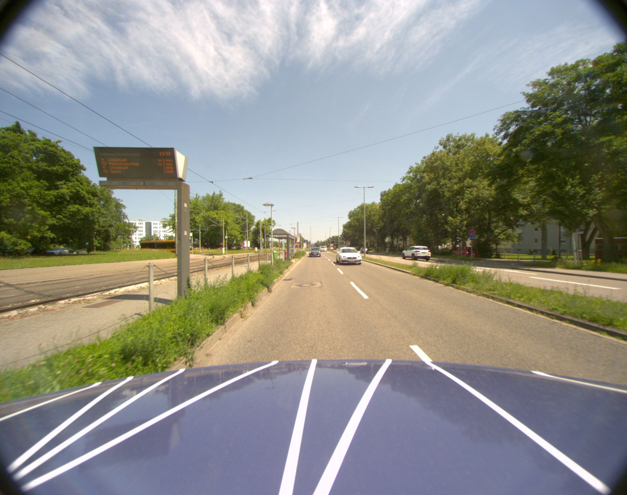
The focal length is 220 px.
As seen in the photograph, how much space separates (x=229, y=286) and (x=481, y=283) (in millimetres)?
8141

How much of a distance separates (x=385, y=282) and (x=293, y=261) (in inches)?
535

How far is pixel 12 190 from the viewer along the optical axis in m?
20.8

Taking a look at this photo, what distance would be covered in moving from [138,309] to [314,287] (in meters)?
5.71

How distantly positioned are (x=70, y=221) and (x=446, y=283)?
42664mm

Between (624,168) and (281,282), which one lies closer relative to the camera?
(281,282)

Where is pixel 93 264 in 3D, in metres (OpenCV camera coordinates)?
(-16.63, 1.11, 16.51)

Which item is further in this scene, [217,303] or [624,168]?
[624,168]

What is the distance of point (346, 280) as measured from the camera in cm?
1050

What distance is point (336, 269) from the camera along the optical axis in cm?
1518

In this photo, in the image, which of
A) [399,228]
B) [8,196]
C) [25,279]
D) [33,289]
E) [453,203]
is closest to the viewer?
[33,289]

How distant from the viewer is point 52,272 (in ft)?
39.0

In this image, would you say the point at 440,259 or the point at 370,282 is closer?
the point at 370,282

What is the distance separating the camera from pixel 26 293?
7412 millimetres

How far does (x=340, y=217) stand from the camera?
176 ft

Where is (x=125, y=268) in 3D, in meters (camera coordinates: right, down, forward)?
(-12.73, 1.25, 14.83)

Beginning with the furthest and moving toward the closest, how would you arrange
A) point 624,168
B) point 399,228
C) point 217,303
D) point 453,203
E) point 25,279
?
point 399,228
point 453,203
point 624,168
point 25,279
point 217,303

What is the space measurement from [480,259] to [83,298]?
3030cm

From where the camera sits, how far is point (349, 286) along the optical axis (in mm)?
8915

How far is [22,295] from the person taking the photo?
716cm

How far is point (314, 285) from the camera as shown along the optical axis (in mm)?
9501

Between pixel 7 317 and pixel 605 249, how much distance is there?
104 ft

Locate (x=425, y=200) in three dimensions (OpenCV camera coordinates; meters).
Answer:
(18.23, -8.08, 36.14)
